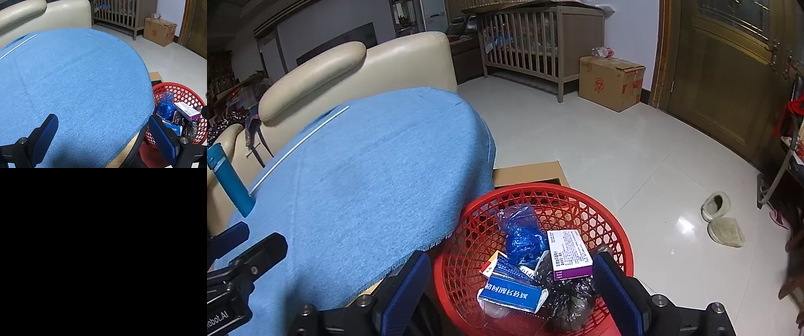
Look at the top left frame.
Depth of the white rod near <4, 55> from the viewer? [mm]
Close to 483mm.
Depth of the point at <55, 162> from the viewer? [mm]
Close to 171mm.
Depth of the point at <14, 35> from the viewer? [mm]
Close to 589mm.
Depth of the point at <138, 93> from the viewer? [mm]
Close to 286mm.
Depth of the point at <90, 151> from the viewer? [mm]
Close to 191mm.
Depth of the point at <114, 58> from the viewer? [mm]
Close to 397mm.
